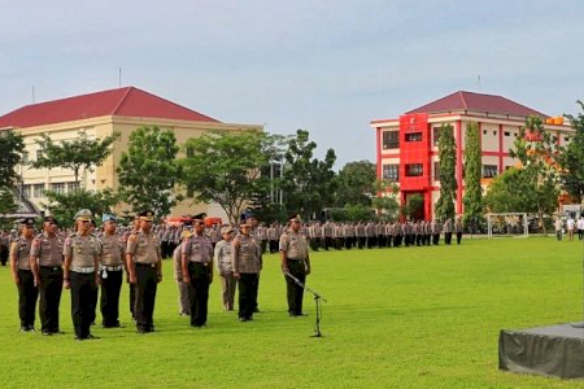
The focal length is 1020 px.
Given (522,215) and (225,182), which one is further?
(522,215)

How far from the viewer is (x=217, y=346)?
1301cm

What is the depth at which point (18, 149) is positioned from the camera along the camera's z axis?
77.7 meters

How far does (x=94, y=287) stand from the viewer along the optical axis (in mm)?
14439

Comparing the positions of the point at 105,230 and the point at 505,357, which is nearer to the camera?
the point at 505,357

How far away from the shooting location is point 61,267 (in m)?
14.9

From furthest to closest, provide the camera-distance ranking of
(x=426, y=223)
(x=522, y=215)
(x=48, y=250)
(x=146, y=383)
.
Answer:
1. (x=522, y=215)
2. (x=426, y=223)
3. (x=48, y=250)
4. (x=146, y=383)

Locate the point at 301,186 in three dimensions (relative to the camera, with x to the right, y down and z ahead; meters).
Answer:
(0.60, -0.52, 62.30)

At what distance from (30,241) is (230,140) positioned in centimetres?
4488

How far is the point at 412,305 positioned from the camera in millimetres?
17963

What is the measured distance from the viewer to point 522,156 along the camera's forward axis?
69442 millimetres

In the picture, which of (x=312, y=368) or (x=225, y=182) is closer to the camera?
(x=312, y=368)

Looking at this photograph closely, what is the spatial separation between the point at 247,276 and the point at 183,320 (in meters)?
1.27

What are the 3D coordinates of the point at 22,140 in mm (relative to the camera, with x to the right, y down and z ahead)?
(-20426, -4095, 77775)

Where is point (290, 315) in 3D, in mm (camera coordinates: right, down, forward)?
(-31, 2014, 16952)

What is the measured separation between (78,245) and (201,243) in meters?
2.29

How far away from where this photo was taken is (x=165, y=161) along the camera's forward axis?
58.5 metres

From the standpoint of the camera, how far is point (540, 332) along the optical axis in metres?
10.1

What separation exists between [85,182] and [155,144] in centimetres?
1989

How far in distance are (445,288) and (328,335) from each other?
8.32 metres

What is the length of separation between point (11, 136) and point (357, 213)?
2719 cm

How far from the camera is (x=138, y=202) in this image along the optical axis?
58.9m

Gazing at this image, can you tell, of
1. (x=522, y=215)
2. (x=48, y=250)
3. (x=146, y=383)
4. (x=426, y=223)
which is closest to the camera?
(x=146, y=383)
